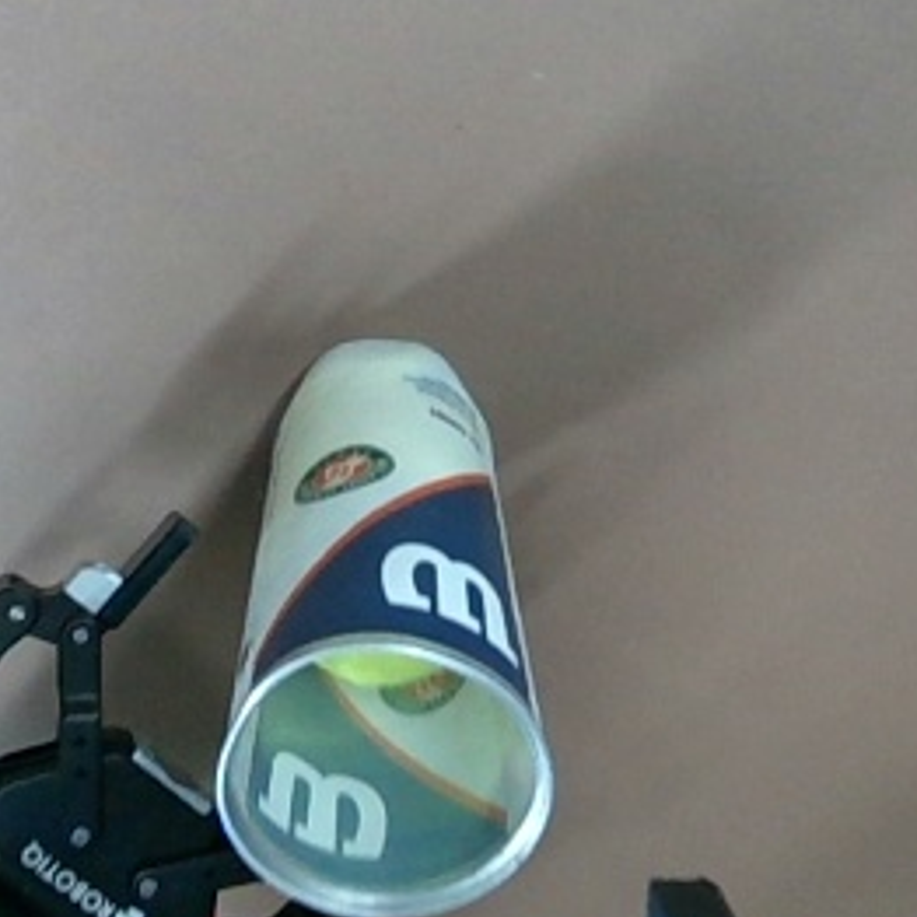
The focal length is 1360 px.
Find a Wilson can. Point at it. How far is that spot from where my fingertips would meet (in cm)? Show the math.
Where the fingertips would meet: at (251, 908), depth ≈ 16.4 cm
Wilson can: at (383, 768), depth ≈ 31.5 cm
Forward = object depth − fingertip depth = 31.5 − 16.4 = 15.1 cm
Right of the fingertips ≈ 2.1 cm
Down from the fingertips ≈ 2.2 cm
Total distance = √(forward² + right² + down²) = √(15.1² + 2.1² + 2.2²) = 15.4 cm
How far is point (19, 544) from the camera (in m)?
0.508
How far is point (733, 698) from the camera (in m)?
0.531
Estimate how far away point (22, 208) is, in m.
0.458
